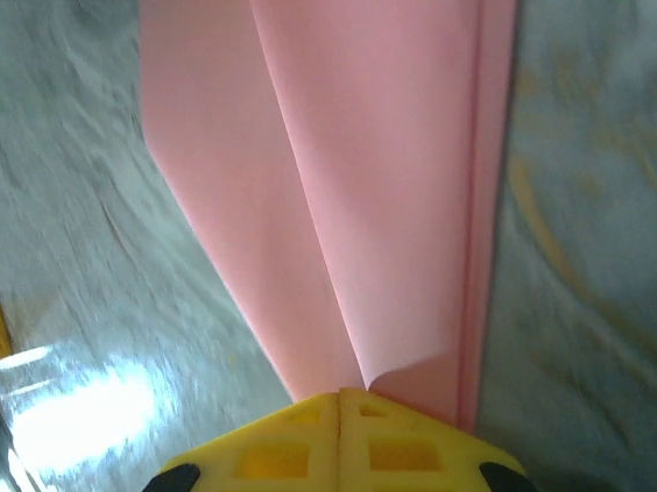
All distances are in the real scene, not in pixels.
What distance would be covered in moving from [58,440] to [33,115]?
154mm

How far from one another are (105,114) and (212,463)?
11.9cm

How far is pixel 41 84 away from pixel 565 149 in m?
0.18

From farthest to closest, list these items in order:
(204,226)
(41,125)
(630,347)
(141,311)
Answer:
(41,125) > (141,311) > (204,226) > (630,347)

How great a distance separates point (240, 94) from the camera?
101 millimetres

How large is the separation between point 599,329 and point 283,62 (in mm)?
73

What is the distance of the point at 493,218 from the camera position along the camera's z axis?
70 millimetres

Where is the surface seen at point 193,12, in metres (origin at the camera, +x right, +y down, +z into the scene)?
(-0.032, -0.056, 0.107)

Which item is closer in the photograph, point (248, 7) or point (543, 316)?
point (543, 316)

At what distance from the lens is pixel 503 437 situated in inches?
2.96

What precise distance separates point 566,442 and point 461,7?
68 mm

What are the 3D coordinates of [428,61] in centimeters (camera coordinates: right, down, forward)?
(1.6, -2.9, 7.2)

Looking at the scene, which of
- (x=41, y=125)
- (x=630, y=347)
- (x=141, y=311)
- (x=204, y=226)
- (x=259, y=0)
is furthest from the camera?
(x=41, y=125)

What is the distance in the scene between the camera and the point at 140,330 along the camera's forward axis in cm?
15.0

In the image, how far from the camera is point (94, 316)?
0.563 feet

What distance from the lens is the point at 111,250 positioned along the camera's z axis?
155 millimetres

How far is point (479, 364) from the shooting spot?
0.08m

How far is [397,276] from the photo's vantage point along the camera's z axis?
82 millimetres

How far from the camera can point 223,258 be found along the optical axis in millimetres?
116

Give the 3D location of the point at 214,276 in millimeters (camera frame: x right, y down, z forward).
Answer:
(-30, 8, 119)

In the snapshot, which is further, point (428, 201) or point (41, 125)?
point (41, 125)
